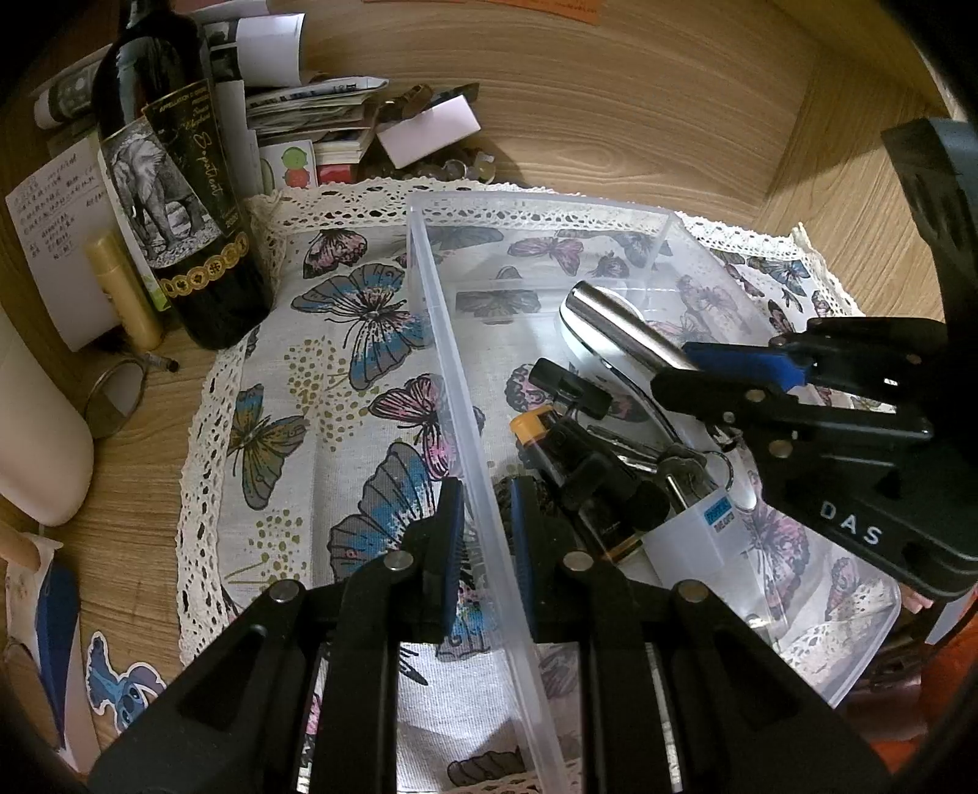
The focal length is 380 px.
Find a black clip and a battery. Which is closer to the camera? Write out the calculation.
Black clip: pixel (569, 385), depth ~ 18.2 cm
Battery: pixel (532, 431), depth ~ 16.1 cm
Compare the depths: 16.1 < 18.2
Closer to the camera: battery
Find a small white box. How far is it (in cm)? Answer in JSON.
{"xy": [697, 538], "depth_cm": 11.6}
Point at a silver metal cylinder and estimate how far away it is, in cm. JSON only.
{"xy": [618, 327], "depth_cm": 16.6}
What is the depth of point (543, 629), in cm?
6.2
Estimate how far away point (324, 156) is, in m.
0.193
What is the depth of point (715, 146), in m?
0.314
